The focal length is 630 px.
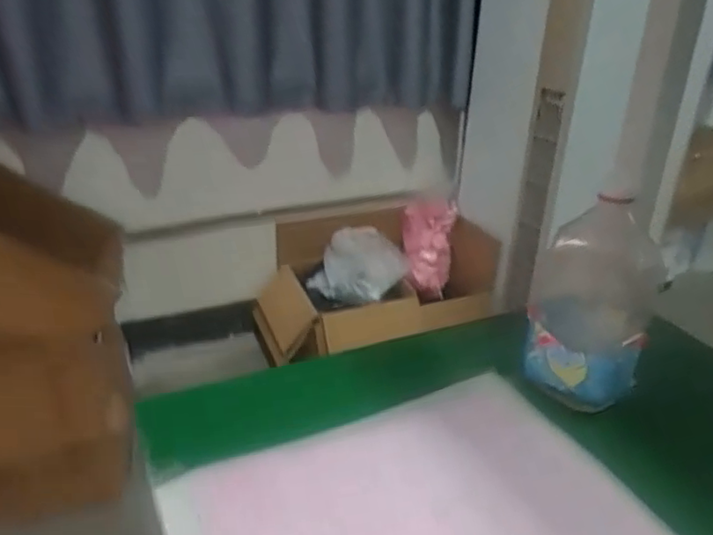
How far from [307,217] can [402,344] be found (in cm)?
135.3

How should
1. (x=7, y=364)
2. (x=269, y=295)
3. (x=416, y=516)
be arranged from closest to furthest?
(x=416, y=516)
(x=7, y=364)
(x=269, y=295)

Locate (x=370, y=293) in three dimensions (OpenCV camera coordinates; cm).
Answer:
(4.1, 7.8, 189.1)

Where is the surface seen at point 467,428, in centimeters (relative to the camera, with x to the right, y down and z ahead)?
(9.7, 14.0, 54.8)

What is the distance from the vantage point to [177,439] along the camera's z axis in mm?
617

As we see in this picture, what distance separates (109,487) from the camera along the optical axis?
4.503 ft

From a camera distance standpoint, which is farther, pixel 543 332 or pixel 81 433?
pixel 81 433

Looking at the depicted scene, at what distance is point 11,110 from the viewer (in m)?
1.467

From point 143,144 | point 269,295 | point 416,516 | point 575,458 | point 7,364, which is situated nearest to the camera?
point 416,516

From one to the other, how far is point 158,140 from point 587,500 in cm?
139.9

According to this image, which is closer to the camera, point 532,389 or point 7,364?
point 532,389

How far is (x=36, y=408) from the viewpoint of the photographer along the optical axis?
1337 millimetres

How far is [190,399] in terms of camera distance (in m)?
0.622

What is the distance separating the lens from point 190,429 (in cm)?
62.3

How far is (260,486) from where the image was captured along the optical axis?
49.4cm

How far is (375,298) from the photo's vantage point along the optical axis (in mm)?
1887

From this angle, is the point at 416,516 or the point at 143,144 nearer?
the point at 416,516

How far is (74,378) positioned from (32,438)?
0.509ft

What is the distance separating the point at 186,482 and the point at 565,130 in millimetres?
1484

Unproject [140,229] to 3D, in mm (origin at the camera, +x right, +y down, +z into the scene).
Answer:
(-607, -108, 1766)

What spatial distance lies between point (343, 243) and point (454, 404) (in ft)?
4.232

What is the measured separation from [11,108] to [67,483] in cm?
86.4

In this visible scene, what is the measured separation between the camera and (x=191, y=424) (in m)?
0.623
